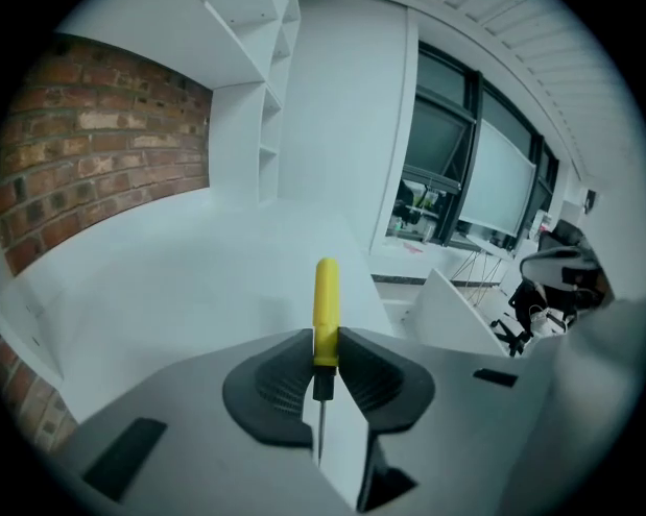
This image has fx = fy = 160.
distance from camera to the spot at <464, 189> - 1.224 m
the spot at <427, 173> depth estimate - 1.221 m
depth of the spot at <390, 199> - 1.122 m
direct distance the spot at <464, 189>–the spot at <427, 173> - 0.497 m
